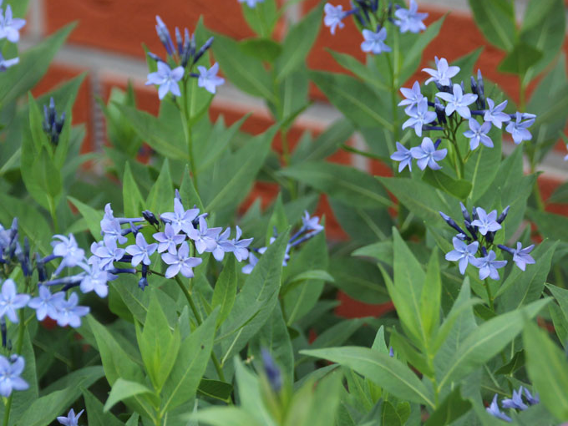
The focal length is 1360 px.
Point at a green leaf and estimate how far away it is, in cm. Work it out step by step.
Pixel: (377, 372)
Edge pixels: (304, 350), (433, 402)
Size in the image = √((433 − 304)² + (402 − 350)²) = 139 px
True size ≈ 6.8 cm
Distance = focal length × true size ÷ size in the image = 1360 × 6.8 ÷ 139 = 66.5 cm
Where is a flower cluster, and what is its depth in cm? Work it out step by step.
Pixel: (453, 117)
Edge pixels: (403, 125), (535, 115)
Size in the image = √((535 − 403)² + (125 − 115)²) = 132 px
True size ≈ 7.2 cm
Distance = focal length × true size ÷ size in the image = 1360 × 7.2 ÷ 132 = 74.2 cm
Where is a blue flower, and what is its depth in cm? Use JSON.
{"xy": [6, 375], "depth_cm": 66.1}
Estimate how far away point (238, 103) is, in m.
1.237
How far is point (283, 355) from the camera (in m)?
0.761
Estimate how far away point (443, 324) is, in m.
0.653
